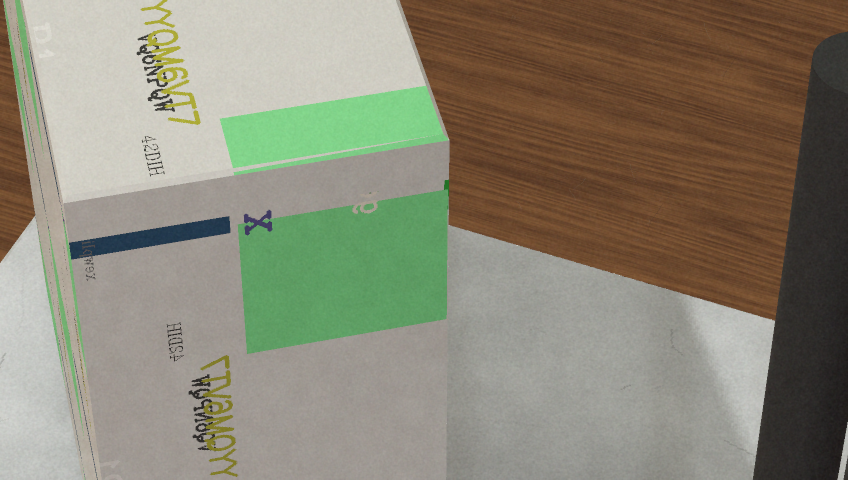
(1) i need the depth for the surface at (315, 469)
[cm]
Solution: 46
(2) For this image, determine the depth of the surface at (199, 459). [cm]
Solution: 45
(3) Depth-wise, how much farther is the surface at (560, 211) than the surface at (188, 422) (cm)?
Solution: 130
(4) How far away does the surface at (387, 325) sit from the point where this was shot (cm)?
Solution: 44
(5) Depth of the surface at (149, 204) from the viewer (cm)?
Solution: 41
